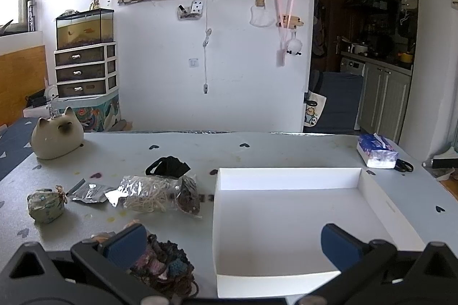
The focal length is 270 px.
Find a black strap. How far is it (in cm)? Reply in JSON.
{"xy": [167, 166], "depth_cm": 51.9}
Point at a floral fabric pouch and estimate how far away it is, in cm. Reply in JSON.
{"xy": [46, 206], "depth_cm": 40.8}
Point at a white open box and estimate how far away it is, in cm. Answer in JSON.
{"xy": [295, 216], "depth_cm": 48.2}
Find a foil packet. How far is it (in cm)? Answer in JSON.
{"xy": [91, 192], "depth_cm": 51.5}
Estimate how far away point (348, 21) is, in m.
3.212
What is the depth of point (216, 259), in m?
0.379
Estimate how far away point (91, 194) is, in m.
0.514
